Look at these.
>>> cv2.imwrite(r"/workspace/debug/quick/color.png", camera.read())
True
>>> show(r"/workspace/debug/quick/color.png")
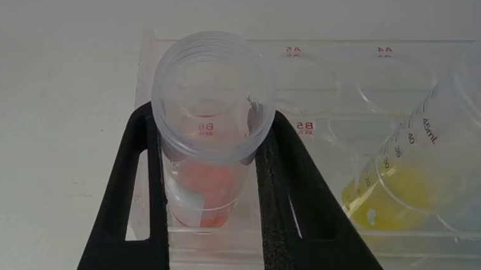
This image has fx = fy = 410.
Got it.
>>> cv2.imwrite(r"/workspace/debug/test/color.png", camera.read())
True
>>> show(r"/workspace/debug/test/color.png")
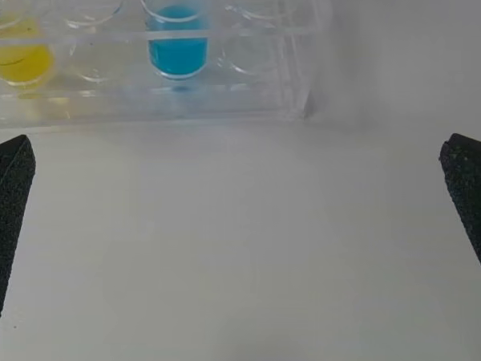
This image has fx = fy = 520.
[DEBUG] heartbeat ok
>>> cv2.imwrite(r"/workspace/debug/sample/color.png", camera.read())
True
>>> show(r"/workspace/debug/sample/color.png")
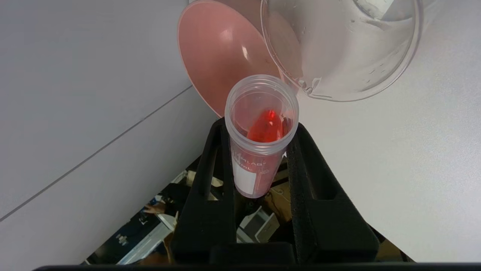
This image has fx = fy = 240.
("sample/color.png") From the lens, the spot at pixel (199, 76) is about 31 cm away.
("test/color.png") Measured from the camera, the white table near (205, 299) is 24 cm away.
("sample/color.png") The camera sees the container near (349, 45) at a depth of 23 cm.
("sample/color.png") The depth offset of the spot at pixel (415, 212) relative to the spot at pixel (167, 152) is -29 cm.
